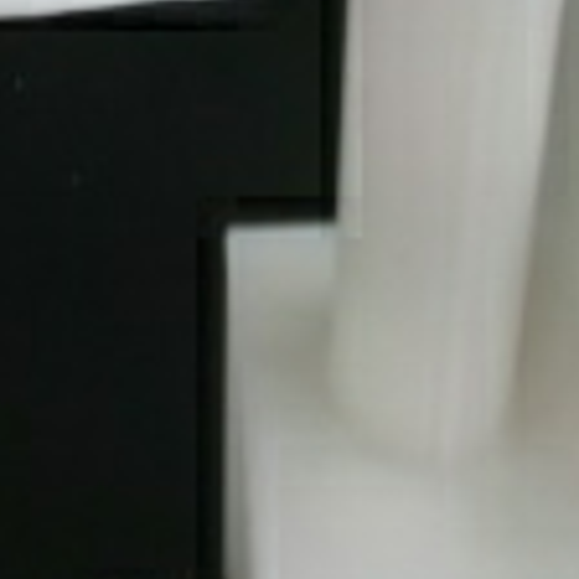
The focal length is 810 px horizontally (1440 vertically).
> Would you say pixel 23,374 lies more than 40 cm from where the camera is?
No.
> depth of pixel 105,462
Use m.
~0.156 m.
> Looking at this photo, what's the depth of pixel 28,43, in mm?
~203 mm.
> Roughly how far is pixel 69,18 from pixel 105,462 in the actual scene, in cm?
~8.2 cm.
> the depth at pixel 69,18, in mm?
~208 mm.
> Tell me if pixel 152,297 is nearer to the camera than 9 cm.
No.
